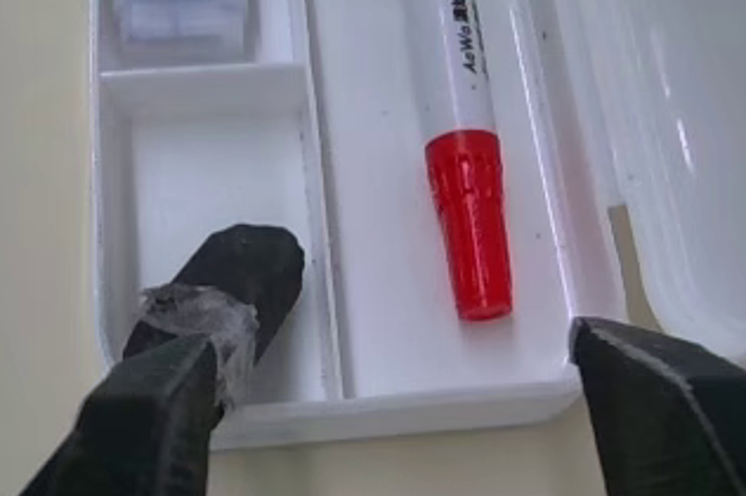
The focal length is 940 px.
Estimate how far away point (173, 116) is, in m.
0.174
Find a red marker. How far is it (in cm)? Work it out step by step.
Pixel: (466, 168)
Endpoints: (406, 29), (478, 18)
Size in pixels = sqrt((478 - 406)^2 + (29 - 18)^2) = 73 px
Actual size ≈ 1.4 cm
Distance from the camera = focal length * actual size / size in pixels = 940 * 1.4 / 73 = 18.0 cm
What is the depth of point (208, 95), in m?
0.171
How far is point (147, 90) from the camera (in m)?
0.169
